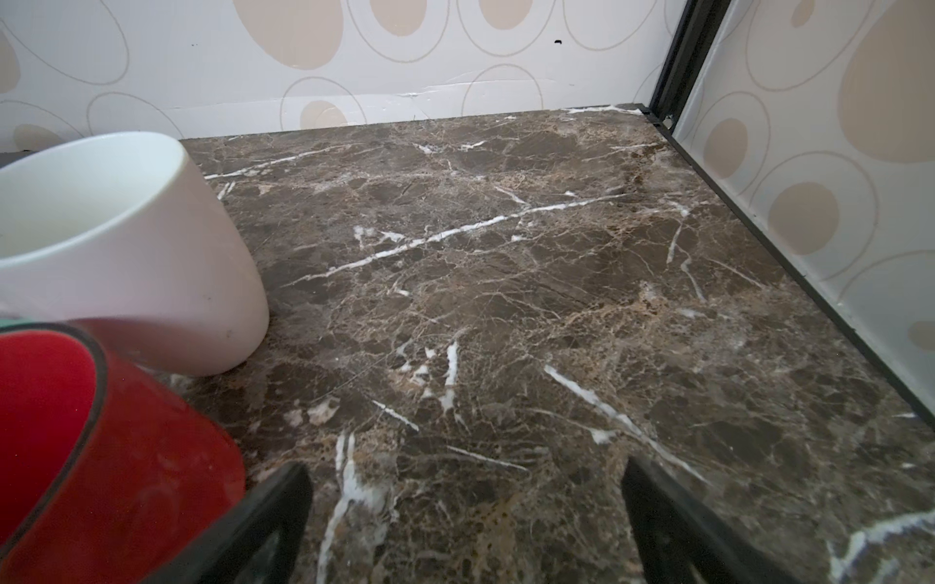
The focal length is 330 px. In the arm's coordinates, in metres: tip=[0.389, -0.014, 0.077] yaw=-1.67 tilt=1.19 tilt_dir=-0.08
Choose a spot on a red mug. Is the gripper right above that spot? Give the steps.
Red mug: at (77, 454)
Spot straight below the gripper: (472, 519)
Offset right in the picture: about -0.099 m
Offset up in the picture: about -0.001 m
Picture right, in the arm's axes = (cos(yaw), sin(yaw)) = (cos(-1.67), sin(-1.67)) = (-0.099, -0.995)
Picture up, in the arm's axes = (-sin(yaw), cos(yaw)) = (0.995, -0.099)
Move = offset right * picture right + offset up * picture up = -0.099 * (-0.099, -0.995) + (-0.001) * (0.995, -0.099) = (0.009, 0.099) m
Goal = tip + move = (0.389, -0.014) + (0.009, 0.099) = (0.398, 0.085) m
Length of the move = sqrt(0.009^2 + 0.099^2) = 0.099 m
Lined up (within 0.02 m)? 0.099 >= 0.02, so no
